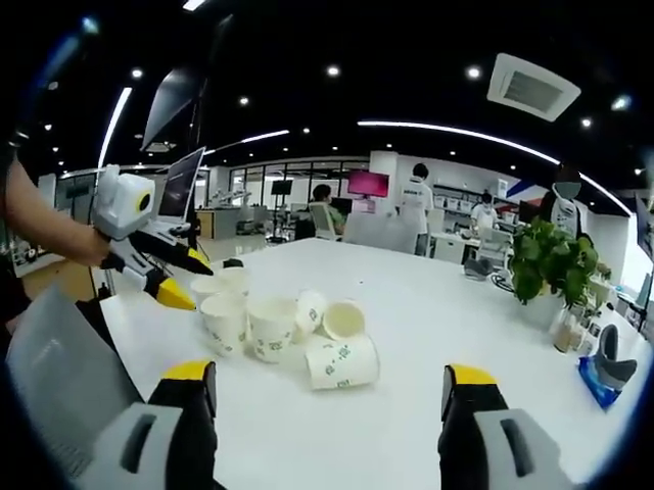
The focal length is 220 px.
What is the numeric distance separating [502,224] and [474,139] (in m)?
1.891

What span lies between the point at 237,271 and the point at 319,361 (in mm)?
275

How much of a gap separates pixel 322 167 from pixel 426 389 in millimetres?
5468

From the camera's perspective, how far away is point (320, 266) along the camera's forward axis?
0.783m

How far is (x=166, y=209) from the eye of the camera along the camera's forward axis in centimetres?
61.3

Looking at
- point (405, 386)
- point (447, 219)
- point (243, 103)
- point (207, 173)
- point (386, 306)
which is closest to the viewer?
point (405, 386)

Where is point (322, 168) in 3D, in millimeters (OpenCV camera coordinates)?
(-131, -2372, 5063)

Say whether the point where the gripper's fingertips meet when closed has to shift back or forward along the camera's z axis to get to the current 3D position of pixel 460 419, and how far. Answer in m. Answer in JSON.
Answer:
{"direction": "back", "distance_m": 0.075}

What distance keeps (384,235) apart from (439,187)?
395.6 cm

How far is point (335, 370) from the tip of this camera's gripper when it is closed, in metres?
0.124

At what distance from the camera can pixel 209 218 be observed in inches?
167.69

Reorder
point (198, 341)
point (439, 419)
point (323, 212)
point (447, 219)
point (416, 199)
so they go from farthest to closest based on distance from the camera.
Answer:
point (447, 219) > point (416, 199) > point (323, 212) > point (198, 341) > point (439, 419)

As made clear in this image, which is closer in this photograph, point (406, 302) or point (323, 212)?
point (406, 302)

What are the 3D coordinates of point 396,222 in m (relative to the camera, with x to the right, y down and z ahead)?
(0.407, -0.240, 1.203)

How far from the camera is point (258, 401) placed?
0.214 meters

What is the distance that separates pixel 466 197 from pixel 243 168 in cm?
570.4

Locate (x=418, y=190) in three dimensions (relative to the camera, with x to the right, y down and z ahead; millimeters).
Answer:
(1015, -813, 2160)

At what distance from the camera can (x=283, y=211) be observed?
459.0 cm

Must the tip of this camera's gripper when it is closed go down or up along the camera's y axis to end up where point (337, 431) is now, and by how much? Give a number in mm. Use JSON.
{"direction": "down", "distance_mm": 131}

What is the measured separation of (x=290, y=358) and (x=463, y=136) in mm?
4941

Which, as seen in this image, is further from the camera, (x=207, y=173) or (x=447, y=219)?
(x=207, y=173)

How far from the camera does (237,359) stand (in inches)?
11.07

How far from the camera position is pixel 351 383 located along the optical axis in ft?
0.774

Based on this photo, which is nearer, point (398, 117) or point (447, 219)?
point (398, 117)

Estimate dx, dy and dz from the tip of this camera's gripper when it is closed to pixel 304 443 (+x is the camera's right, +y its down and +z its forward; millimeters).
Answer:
(-36, 133, 37)

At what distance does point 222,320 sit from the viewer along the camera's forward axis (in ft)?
0.826

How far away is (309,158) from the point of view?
16.447ft
